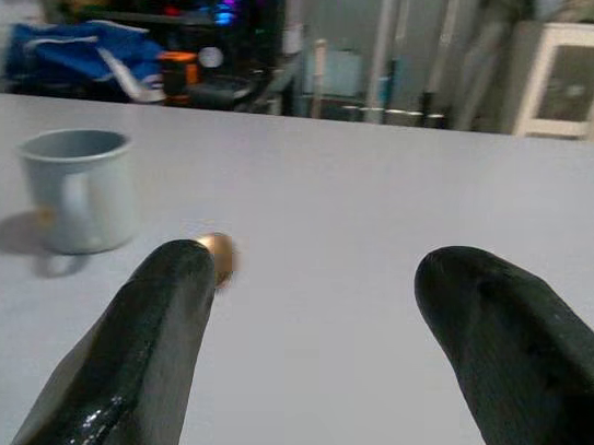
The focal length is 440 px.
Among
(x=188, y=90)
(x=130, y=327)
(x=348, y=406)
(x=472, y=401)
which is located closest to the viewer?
(x=130, y=327)

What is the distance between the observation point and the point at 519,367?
0.069 metres

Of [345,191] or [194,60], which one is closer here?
[345,191]

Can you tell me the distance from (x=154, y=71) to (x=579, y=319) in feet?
3.230

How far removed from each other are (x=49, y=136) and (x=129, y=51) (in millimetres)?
641

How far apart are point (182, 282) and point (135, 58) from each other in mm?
957

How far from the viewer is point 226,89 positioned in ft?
2.820

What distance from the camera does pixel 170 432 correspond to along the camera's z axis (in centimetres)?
7.1

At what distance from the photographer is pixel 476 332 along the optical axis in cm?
8.1

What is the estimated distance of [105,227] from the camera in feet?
1.092

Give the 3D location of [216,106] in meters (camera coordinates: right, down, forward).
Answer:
(-0.155, -0.221, 0.850)

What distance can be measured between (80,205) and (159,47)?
30.56 inches

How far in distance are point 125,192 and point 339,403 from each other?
0.224 meters

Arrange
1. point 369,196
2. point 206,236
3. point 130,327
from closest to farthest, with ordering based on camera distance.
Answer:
point 130,327 < point 206,236 < point 369,196

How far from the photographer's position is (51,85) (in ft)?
2.920

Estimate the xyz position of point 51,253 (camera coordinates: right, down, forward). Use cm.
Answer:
(-19.0, 2.4, 33.9)

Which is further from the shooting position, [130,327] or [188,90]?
[188,90]

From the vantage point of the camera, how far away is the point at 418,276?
0.105 meters

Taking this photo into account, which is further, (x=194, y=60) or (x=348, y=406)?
(x=194, y=60)

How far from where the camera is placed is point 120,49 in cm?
90.0

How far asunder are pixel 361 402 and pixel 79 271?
0.725 ft

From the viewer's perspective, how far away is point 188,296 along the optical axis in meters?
0.084

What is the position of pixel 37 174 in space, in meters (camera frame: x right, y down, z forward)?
(-0.181, -0.034, 0.305)
